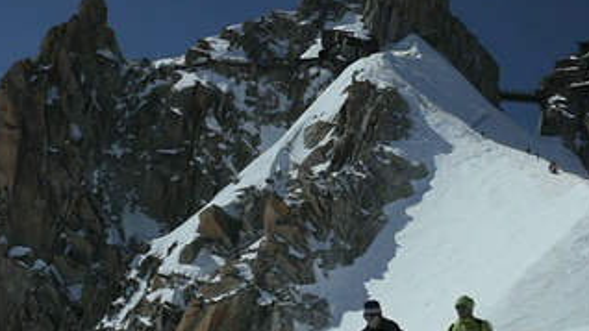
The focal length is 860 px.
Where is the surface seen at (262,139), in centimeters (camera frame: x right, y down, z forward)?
(-259, -212, 7118)

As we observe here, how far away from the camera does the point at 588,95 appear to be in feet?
225

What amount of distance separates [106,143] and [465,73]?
31.2m

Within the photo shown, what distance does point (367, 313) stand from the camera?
32.2 feet

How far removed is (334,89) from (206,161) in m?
21.4

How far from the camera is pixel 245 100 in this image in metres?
73.7

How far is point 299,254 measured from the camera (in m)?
39.4

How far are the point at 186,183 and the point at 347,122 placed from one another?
88.6 ft

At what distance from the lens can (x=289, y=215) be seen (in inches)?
1648

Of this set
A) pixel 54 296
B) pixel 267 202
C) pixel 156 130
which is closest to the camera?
pixel 267 202

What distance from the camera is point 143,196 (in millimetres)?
70946

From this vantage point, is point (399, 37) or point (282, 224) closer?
point (282, 224)

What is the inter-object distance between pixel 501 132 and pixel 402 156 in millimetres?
11712

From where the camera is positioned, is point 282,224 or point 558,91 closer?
point 282,224

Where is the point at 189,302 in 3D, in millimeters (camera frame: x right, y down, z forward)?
(-5104, 6756, 43506)

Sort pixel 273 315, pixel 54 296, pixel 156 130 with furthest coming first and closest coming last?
pixel 156 130
pixel 54 296
pixel 273 315

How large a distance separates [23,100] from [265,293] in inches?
1496

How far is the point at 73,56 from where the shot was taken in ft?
244

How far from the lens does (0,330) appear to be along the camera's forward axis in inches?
2474

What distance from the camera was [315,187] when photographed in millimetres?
42721

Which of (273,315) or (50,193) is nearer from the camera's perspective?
(273,315)

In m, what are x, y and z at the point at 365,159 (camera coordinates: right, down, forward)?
(3.62, -0.28, 43.75)

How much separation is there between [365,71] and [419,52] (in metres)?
14.3
